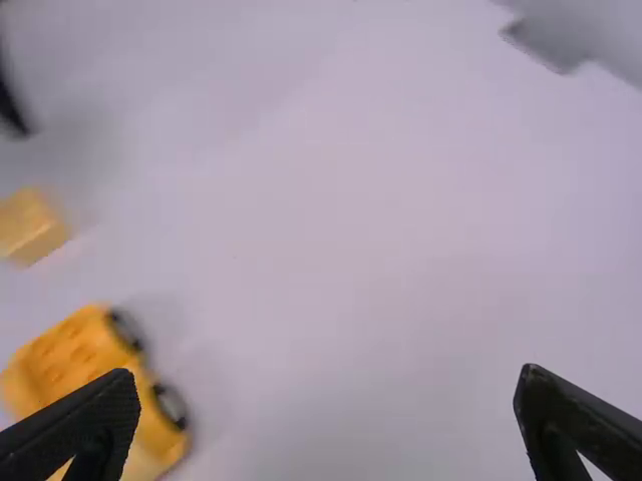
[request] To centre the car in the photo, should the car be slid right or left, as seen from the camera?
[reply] right
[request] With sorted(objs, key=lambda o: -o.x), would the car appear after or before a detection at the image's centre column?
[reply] after
